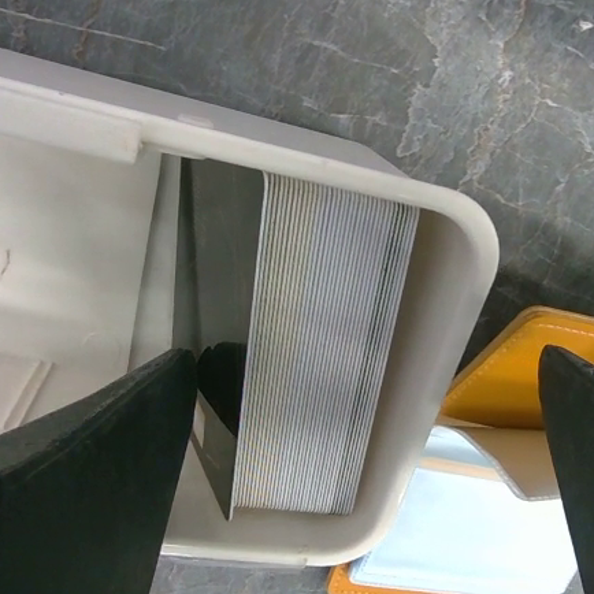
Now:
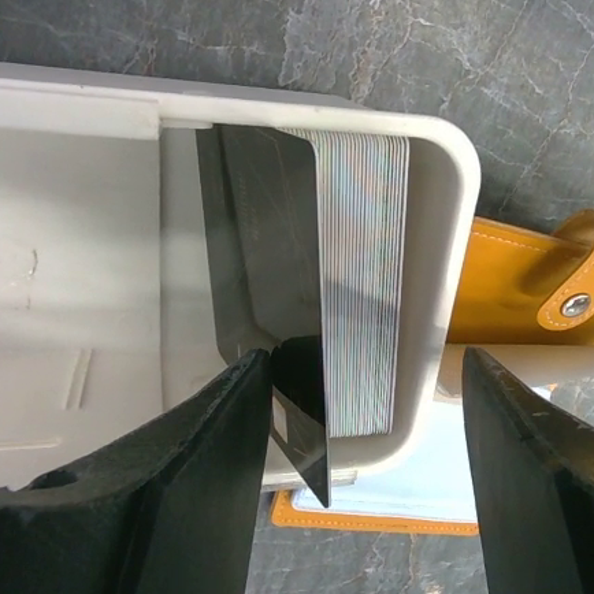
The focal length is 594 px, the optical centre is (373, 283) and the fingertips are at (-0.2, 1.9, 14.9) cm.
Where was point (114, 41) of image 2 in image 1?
[241, 103]
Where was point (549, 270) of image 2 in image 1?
out of view
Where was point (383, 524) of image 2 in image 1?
out of view
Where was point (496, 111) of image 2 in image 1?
out of view
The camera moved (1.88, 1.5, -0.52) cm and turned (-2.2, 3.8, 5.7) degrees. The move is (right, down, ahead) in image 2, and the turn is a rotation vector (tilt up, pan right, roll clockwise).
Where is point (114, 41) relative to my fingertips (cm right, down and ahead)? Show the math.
In image 1: (241, 103)
Lens distortion: small
Without the rotation = (241, 103) rotated by (2.2, -3.8, -5.7) degrees = (178, 91)
Disparity in x = 178 − 114 = 64 px
Pixels from centre = 178 − 373 = -195 px
Depth = (focal length × move right − pixels from centre × move ahead) / disparity = (594 × 1.88 − (-195) × (-0.52)) / 64 = (1116.72 − 101.4) / 64 = 1015.32 / 64 = 15.9 cm
Right of the camera = (x − centre x) × depth / focal length = (114 − 373) × 15.9 / 594 = -6.9 cm
Down from the camera = (y − centre y) × depth / focal length = (41 − 283) × 15.9 / 594 = -6.5 cm
Offset = (right, down, depth) − fingertips = (-6.9, -6.5, 15.9) − (-0.2, 1.9, 14.9) = (-6.7, -8.4, 1.0) cm
Would the fingertips close on that exact spot? no
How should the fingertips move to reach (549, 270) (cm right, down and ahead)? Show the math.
In image 1: out of view, so can't triangulate
Depth by eye ≈ 18.6 cm
Right of the camera = (x − centre x) × depth / focal length = (549 − 373) × 18.6 / 594 = 5.5 cm
Down from the camera = (y − centre y) × depth / focal length = (270 − 283) × 18.6 / 594 = -0.4 cm
Offset = (right, down, depth) − fingertips = (5.5, -0.4, 18.6) − (-0.2, 1.9, 14.9) = (5.7, -2.3, 3.7) cm
Would the fingertips close on that exact spot? no
